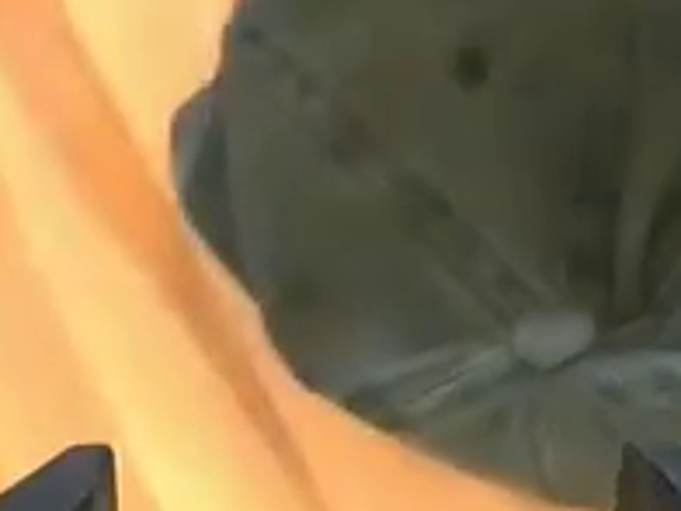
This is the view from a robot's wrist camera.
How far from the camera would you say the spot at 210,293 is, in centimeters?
around 31.7 centimeters
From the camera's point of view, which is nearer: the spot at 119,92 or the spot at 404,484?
the spot at 404,484
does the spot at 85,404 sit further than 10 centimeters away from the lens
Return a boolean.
true
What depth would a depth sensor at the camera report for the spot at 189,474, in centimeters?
around 31.5 centimeters
